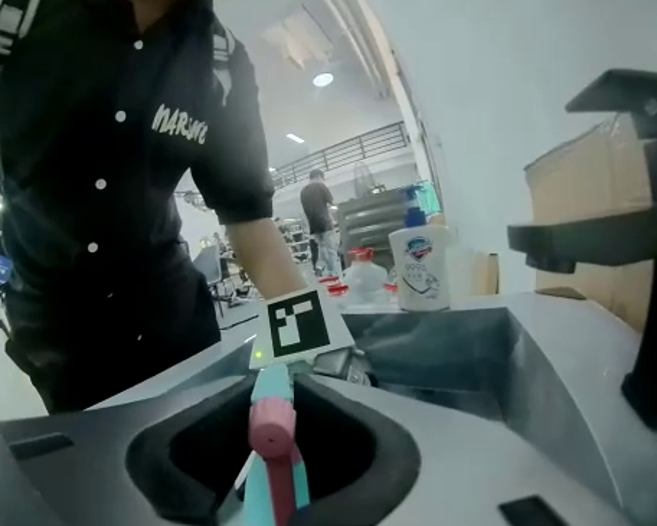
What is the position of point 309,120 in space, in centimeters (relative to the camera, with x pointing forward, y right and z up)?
(463.6, -33.4, 337.4)

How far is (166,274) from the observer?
28.5 centimetres

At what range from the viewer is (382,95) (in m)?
4.39

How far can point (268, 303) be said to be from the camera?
0.20 meters

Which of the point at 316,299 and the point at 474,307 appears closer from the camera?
the point at 316,299

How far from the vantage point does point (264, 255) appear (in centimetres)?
34.4

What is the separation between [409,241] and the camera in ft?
0.99

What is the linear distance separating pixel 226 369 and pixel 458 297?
0.35 meters

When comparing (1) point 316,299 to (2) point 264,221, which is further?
(2) point 264,221

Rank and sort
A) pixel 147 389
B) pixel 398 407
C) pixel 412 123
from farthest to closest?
pixel 412 123 → pixel 147 389 → pixel 398 407

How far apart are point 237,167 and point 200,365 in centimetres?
30.8

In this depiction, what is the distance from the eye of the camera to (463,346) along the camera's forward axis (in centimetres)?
29.3

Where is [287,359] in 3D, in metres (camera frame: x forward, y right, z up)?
(0.173, -0.033, -0.082)

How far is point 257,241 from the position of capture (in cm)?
34.9

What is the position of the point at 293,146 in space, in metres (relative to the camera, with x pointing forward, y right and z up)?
(4.859, -0.761, 2.833)

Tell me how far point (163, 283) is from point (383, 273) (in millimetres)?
1113

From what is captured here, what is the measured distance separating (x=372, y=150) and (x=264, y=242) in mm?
5491

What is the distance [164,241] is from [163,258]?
0.03m

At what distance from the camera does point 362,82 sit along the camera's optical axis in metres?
4.27

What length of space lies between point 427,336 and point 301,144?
550.7cm

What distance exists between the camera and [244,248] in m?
0.35

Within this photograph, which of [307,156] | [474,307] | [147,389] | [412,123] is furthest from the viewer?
[307,156]

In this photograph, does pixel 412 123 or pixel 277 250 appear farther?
pixel 412 123
